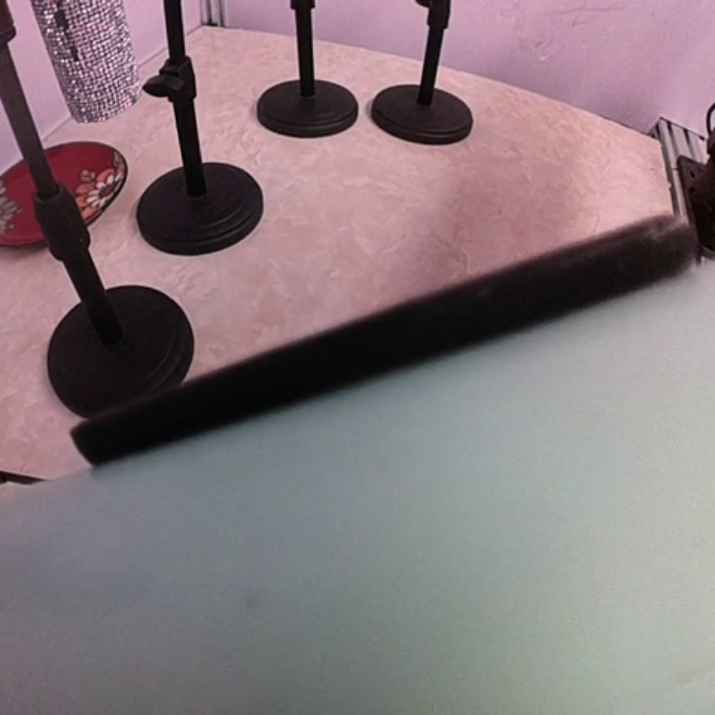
Estimate the distance between the fingertips and the round-based stand at pixel 94,379. No need to be exact.
286mm.
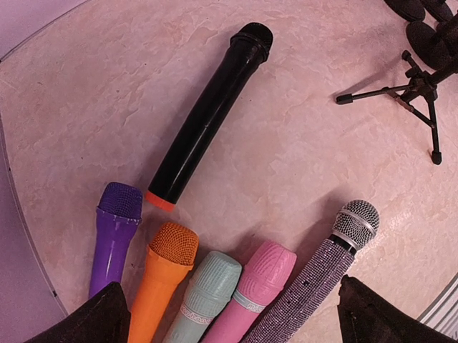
Estimate the distance between the fingertips and the stand at pixel 422,85. No need to be exact.
332mm.
